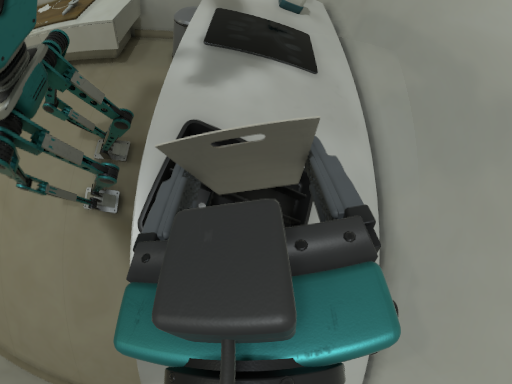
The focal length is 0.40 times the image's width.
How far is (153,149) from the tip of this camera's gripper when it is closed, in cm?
16.9

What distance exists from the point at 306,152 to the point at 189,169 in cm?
8.0

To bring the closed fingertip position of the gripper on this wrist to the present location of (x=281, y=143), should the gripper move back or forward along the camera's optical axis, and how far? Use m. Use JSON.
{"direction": "back", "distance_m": 0.040}

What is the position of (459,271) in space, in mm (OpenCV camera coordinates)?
(302, 118, 184)

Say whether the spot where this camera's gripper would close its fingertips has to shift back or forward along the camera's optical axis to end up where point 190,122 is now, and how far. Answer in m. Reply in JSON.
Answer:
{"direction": "forward", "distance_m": 0.091}

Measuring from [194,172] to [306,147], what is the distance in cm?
7.9

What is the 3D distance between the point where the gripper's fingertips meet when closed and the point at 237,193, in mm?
123

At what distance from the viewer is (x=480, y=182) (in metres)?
0.170

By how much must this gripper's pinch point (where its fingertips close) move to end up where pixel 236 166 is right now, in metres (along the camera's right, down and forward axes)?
(-0.008, 0.006, -0.012)

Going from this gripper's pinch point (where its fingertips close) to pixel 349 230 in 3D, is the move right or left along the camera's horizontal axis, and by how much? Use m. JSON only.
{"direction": "right", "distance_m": 0.039}

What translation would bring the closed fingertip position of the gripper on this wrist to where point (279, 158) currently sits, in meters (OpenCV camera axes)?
(0.021, 0.001, -0.018)

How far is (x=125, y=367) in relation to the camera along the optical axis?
2.238 feet

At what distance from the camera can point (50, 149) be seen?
321 mm

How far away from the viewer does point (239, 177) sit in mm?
170

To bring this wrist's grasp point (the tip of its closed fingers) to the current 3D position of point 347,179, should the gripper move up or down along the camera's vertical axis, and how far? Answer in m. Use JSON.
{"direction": "down", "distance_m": 0.018}

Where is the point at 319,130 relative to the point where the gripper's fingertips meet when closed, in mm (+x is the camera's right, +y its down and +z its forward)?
(121, -87, 197)

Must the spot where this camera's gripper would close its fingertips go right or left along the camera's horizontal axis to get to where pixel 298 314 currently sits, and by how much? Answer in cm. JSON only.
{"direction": "right", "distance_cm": 1.7}

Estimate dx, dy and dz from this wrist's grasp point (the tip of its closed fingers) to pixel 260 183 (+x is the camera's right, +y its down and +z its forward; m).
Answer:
(0.010, 0.016, 0.039)

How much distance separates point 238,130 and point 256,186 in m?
0.111

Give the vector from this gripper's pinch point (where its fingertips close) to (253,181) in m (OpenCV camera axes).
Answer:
(0.003, 0.015, 0.030)
